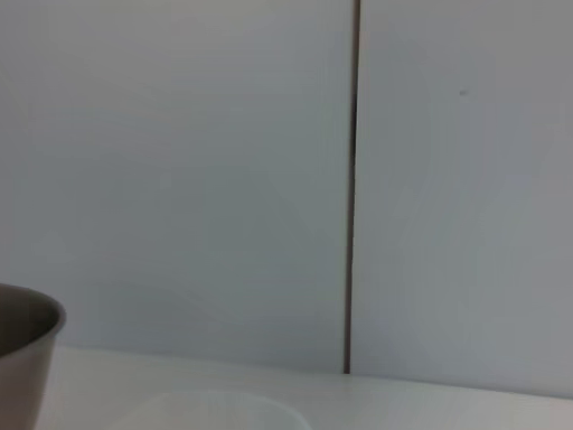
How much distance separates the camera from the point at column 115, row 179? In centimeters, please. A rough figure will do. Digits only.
56
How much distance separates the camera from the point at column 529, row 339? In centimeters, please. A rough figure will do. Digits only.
49
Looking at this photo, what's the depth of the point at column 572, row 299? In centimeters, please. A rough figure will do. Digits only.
47
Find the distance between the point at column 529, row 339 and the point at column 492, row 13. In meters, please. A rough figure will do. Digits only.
0.23
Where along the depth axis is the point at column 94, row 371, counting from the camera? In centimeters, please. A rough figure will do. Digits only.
54
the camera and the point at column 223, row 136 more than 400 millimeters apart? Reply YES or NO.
YES.
